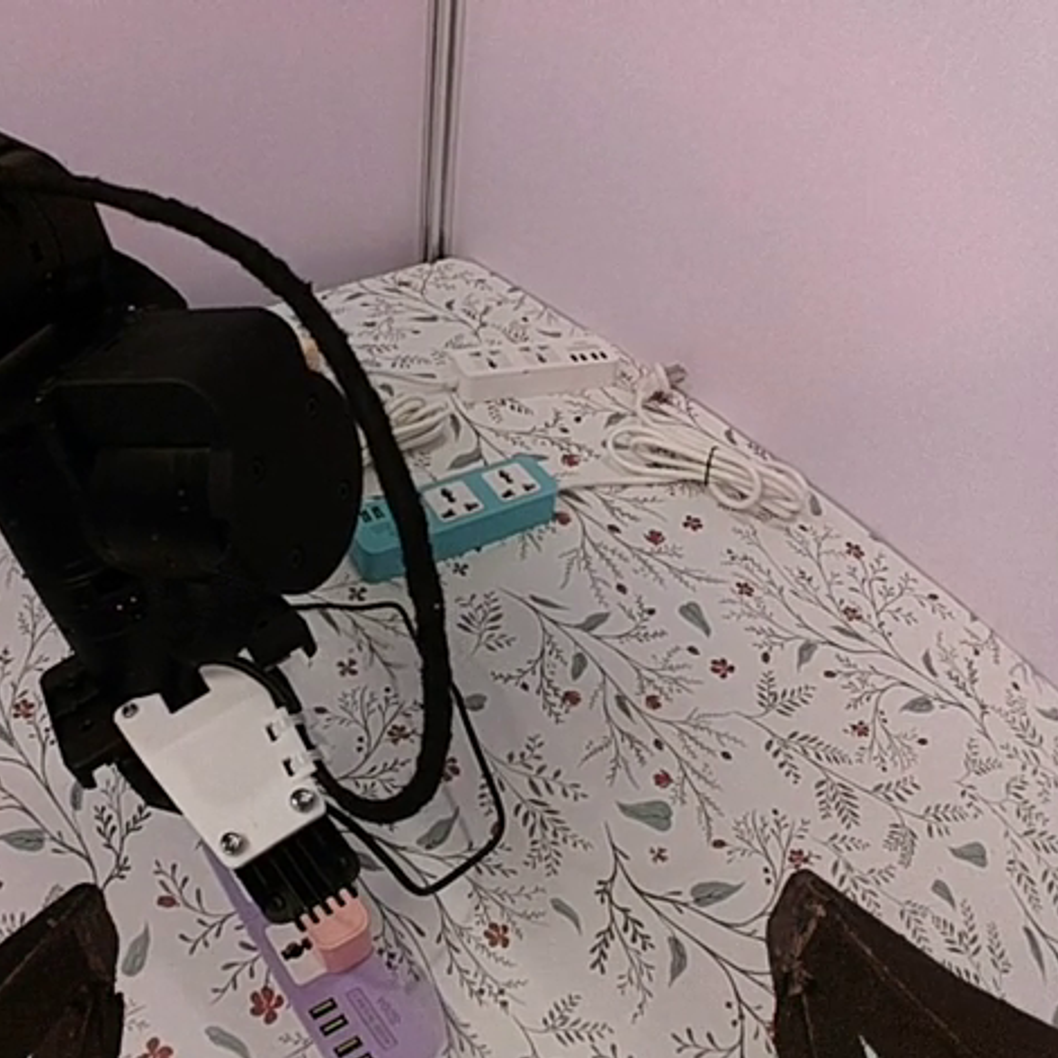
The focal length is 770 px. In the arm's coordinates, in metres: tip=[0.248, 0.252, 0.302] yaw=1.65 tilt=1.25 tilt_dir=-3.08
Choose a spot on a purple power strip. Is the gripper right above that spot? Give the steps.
Purple power strip: at (372, 1023)
Going straight down, the gripper lands: below the picture
Gap right in the picture ≈ -0.021 m
Gap up in the picture ≈ 0.036 m
Picture right, in the arm's axes = (cos(yaw), sin(yaw)) = (cos(1.65), sin(1.65)) = (-0.079, 0.997)
Picture up, in the arm's axes = (-sin(yaw), cos(yaw)) = (-0.997, -0.079)
Move = gap right × picture right + gap up × picture up = -0.021 × (-0.079, 0.997) + 0.036 × (-0.997, -0.079) = (-0.034, -0.024) m
Target = tip + move = (0.248, 0.252) + (-0.034, -0.024) = (0.214, 0.228) m
Length of the move = √((-0.034)² + (-0.024)²) = 0.042 m
Lined up (within 0.02 m)? 0.042 ≥ 0.02, so no
